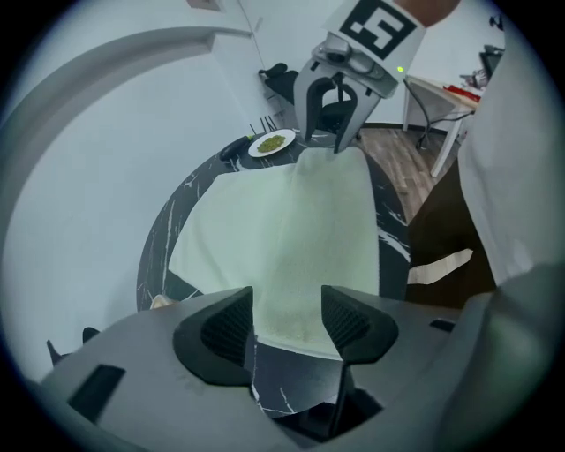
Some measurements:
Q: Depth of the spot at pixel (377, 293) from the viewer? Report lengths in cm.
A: roughly 13.4 centimetres
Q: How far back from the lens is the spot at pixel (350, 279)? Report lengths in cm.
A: roughly 15.2 centimetres
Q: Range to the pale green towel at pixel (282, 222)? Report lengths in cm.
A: roughly 22.7 centimetres
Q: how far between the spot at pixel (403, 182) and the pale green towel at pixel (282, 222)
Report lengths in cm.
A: roughly 128.5 centimetres
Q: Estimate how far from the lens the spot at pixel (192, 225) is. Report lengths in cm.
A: roughly 31.5 centimetres
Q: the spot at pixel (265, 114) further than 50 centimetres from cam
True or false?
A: true
